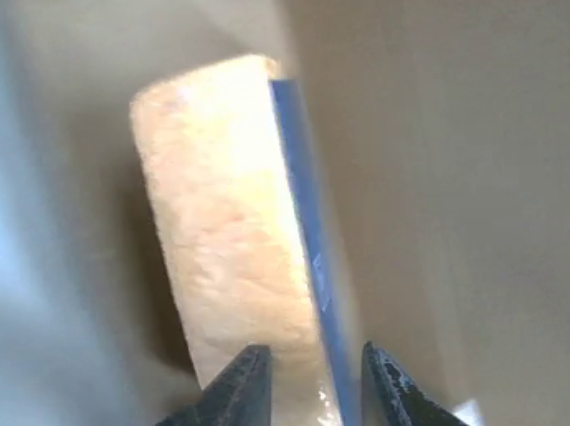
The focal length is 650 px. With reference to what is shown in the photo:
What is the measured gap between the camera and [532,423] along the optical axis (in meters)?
0.19

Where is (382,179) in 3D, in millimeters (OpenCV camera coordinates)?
(32, -11, 213)

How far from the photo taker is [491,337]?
19.3 cm

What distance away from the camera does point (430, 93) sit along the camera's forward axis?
0.19m

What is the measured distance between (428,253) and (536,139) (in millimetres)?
56

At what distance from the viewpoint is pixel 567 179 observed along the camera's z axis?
157 mm

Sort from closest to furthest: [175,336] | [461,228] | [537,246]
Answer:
[537,246], [461,228], [175,336]

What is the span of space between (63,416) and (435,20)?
158 millimetres

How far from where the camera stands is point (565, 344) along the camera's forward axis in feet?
0.56

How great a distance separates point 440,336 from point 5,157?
0.470 feet

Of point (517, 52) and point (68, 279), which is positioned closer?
point (517, 52)

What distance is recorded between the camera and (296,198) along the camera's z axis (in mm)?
149

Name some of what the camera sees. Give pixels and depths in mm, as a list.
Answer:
- orange block [215, 222]: 149 mm

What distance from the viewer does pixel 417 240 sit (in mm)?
208

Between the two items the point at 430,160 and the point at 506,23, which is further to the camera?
the point at 430,160

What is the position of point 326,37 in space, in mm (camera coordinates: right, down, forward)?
(14, -56, 215)

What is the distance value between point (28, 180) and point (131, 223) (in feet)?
0.10

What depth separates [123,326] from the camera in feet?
0.67
